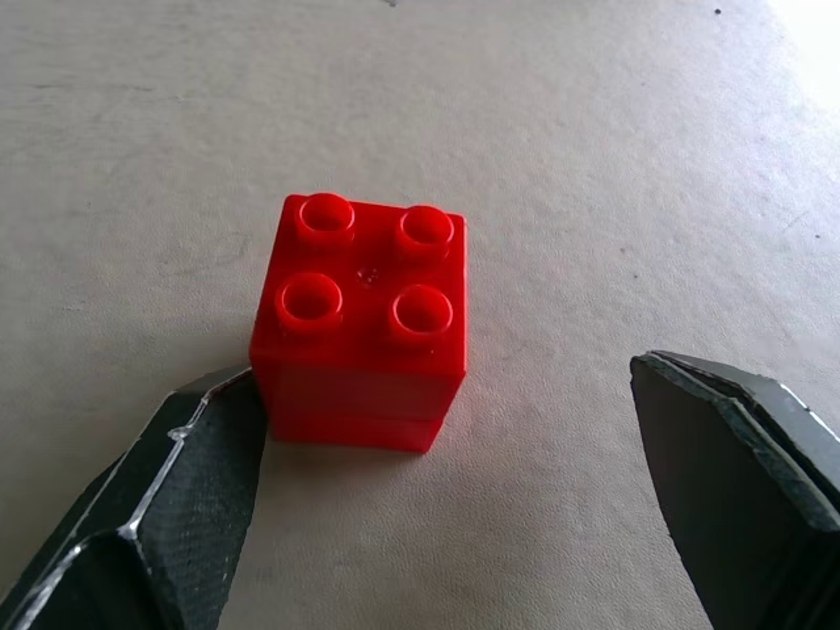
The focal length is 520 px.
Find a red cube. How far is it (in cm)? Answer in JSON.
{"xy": [360, 337], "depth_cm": 7.8}
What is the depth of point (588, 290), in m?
0.127
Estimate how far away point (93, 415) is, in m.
0.098
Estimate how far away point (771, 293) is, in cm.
13.5
